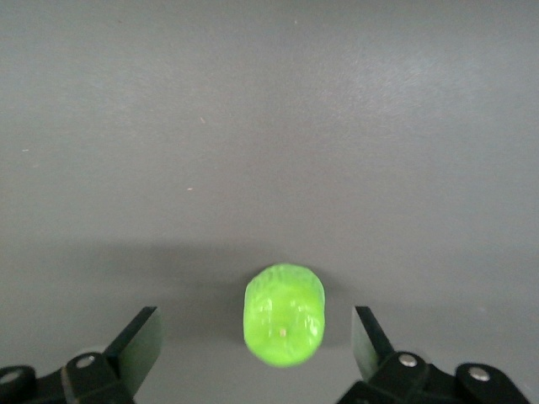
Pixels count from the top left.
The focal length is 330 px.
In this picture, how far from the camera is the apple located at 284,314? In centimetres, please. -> 24.1 cm
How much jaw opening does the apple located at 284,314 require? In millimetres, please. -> 63 mm
